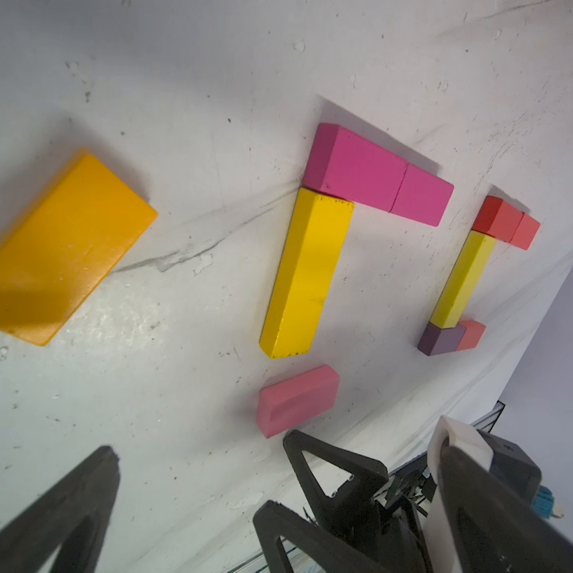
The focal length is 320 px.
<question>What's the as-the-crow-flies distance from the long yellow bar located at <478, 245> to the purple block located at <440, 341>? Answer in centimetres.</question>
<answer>9.1 cm.</answer>
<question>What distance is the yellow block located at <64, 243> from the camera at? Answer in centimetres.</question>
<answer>10.3 cm.</answer>
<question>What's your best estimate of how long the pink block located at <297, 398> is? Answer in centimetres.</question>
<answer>6.5 cm.</answer>
